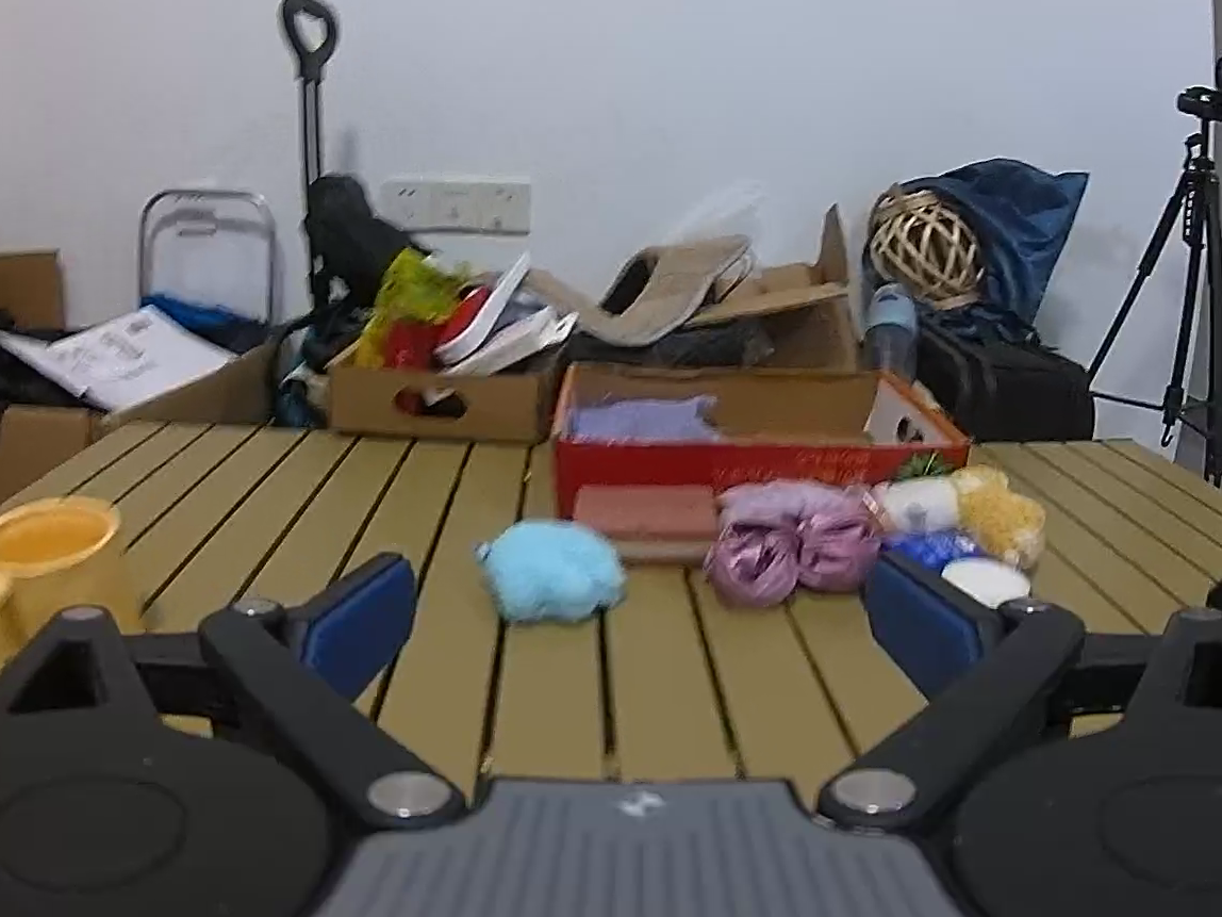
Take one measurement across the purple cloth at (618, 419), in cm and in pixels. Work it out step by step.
Actual span: about 13.4 cm
Edges: (571, 419), (705, 419)
Span in the image = 705 - 571 = 134 px
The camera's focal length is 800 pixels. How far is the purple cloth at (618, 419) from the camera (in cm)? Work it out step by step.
Depth = focal length * actual span / span in the image = 800 * 13.4 / 134 = 80.0 cm
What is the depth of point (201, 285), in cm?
131.4
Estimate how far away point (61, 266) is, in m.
1.292
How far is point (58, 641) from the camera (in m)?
0.073
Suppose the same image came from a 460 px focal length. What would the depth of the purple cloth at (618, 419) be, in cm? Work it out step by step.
Depth = focal length * actual span / span in the image = 460 * 13.4 / 134 = 46.0 cm
